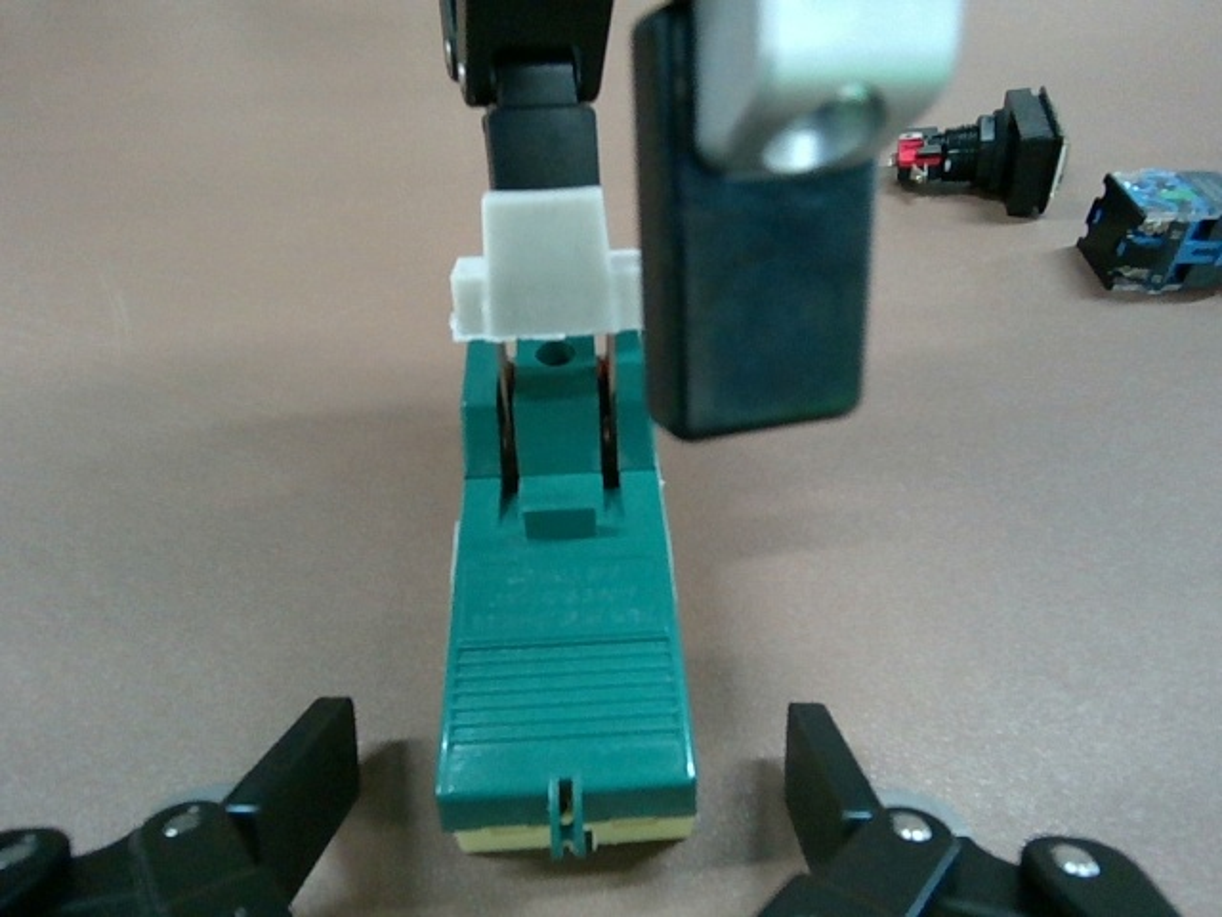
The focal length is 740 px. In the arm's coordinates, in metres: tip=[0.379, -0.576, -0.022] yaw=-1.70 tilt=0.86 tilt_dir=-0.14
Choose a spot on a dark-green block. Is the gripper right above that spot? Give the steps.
Dark-green block: pixel (566, 648)
Spot straight below the gripper: (570, 746)
Error right in the picture: about 0.002 m
Error up in the picture: about 0.001 m
Picture right, in the arm's axes = (cos(yaw), sin(yaw)) = (cos(-1.70), sin(-1.70)) = (-0.129, -0.992)
Picture up, in the arm's axes = (-sin(yaw), cos(yaw)) = (0.992, -0.129)
Move = error right * picture right + error up * picture up = 0.002 * (-0.129, -0.992) + 0.001 * (0.992, -0.129) = (0.001, -0.002) m
Goal = tip + move = (0.379, -0.576) + (0.001, -0.002) = (0.380, -0.578) m
Distance to move = sqrt(0.001^2 + (-0.002)^2) = 0.002 m
Lined up (within 0.02 m)? 0.002 < 0.02, so yes
